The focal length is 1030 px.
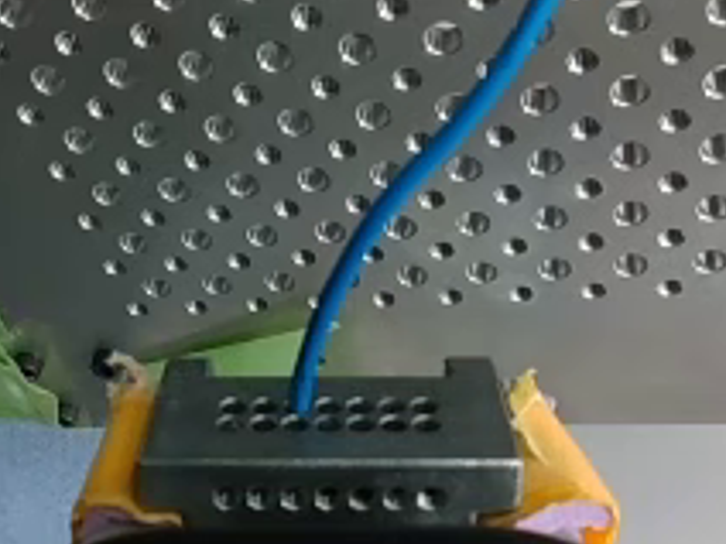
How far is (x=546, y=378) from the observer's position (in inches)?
13.01

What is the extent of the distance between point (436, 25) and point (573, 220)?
71 millimetres

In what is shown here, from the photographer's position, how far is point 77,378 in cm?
36.0

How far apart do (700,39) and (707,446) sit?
191mm

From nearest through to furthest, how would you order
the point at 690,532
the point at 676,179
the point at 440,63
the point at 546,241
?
the point at 440,63
the point at 676,179
the point at 546,241
the point at 690,532

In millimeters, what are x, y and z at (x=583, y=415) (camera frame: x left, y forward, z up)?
(-73, 344, -47)

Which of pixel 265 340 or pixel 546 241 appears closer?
pixel 546 241

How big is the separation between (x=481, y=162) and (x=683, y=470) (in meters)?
0.184

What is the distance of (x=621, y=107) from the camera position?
0.248 m

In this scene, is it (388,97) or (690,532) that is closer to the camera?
(388,97)

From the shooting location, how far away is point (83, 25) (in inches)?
9.61

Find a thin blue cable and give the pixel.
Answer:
[443,135]

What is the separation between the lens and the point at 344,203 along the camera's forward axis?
0.281m

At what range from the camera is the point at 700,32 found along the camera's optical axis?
230 mm

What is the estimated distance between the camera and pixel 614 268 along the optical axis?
289mm

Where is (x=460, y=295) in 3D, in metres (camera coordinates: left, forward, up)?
(-0.029, 0.304, -0.007)

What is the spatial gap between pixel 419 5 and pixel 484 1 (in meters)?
0.014

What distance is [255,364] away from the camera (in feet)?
1.094
